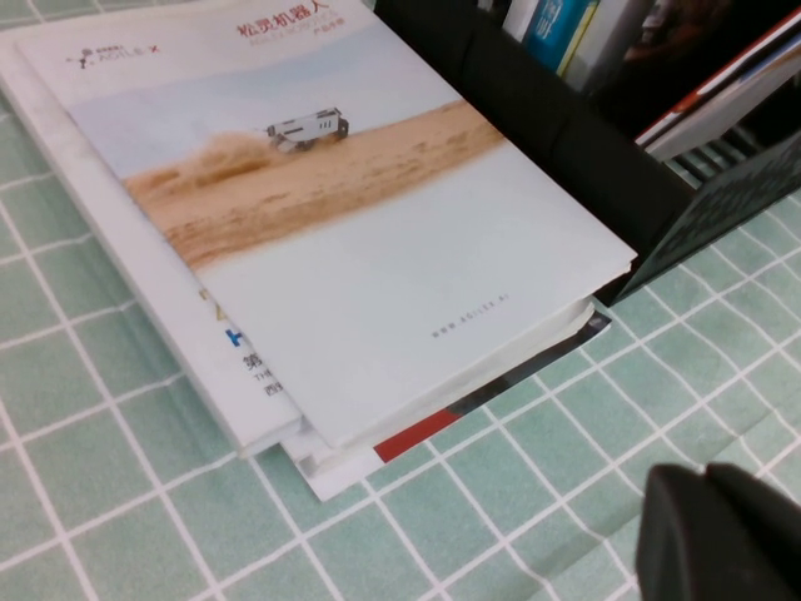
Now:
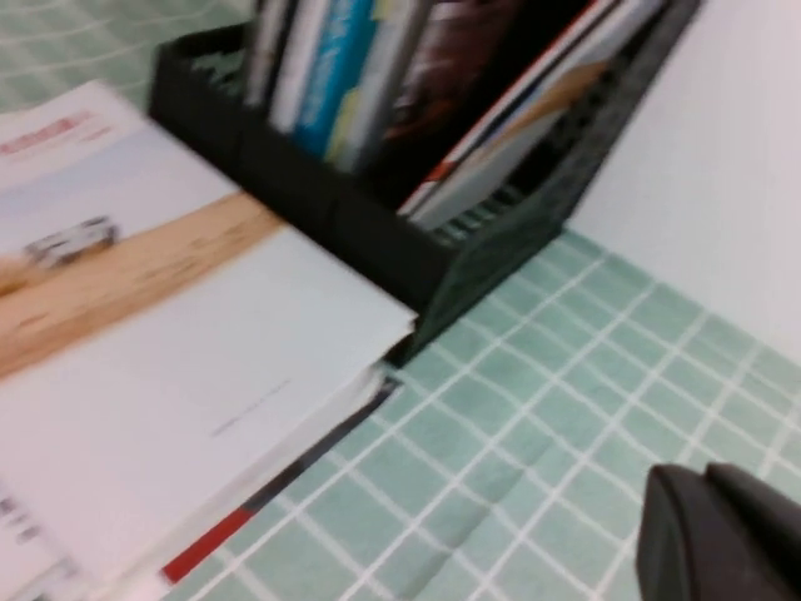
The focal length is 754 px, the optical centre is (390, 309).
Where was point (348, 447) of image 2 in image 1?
[552, 375]
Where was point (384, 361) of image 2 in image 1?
[596, 295]
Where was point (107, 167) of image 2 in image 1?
[342, 62]
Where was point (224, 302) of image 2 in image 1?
[447, 208]
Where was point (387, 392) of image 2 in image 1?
[596, 327]
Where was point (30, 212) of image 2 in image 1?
[272, 97]
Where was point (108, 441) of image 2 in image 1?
[336, 323]
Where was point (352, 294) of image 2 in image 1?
[575, 219]
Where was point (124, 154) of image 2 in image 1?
[359, 52]
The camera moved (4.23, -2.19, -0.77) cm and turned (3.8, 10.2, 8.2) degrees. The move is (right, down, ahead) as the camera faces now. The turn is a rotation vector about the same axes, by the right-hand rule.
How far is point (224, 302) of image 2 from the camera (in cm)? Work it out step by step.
Same point in image 1: (447, 208)
Lens distortion: small
Corrected for the turn = (447, 208) rotated by (-3.8, -10.2, -8.2) degrees = (301, 261)
Parallax in x = 301 - 224 = 77 px
Pixels from centre = 301 - 390 = -89 px
Depth = (focal length * move right - pixels from centre * move ahead) / parallax = (754 * 4.23 - (-89) * (-0.77)) / 77 = (3189.42 - 68.53) / 77 = 3120.89 / 77 = 40.5 cm
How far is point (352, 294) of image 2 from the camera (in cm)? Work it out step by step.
Same point in image 1: (575, 219)
Lens distortion: small
Corrected for the turn = (575, 219) rotated by (-3.8, -10.2, -8.2) degrees = (426, 256)
Parallax in x = 426 - 352 = 74 px
Pixels from centre = 426 - 390 = 36 px
Depth = (focal length * move right - pixels from centre * move ahead) / parallax = (754 * 4.23 - 36 * (-0.77)) / 74 = (3189.42 - (-27.72)) / 74 = 3217.14 / 74 = 43.5 cm
